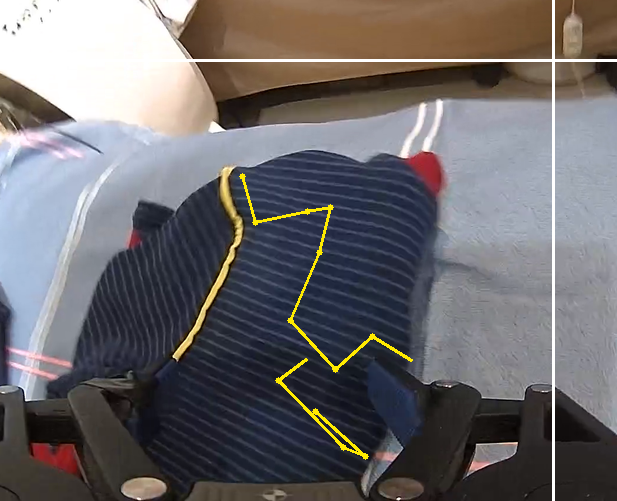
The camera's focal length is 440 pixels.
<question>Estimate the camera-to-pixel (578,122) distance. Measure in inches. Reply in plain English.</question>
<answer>It's about 9 inches away.</answer>
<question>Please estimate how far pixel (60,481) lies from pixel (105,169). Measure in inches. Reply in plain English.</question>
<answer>Looks like 15 inches.</answer>
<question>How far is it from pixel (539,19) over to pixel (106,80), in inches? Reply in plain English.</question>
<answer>My estimate is 32 inches.</answer>
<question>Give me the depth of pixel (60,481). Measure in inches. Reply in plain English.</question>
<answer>The depth is 2 inches.</answer>
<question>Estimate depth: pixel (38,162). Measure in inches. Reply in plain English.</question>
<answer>18 inches or so.</answer>
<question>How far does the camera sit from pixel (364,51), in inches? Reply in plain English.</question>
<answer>I'd estimate 35 inches.</answer>
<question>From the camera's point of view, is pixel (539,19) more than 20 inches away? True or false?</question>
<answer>true</answer>
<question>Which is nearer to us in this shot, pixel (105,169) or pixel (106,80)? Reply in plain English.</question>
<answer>Pixel (105,169) is nearer.</answer>
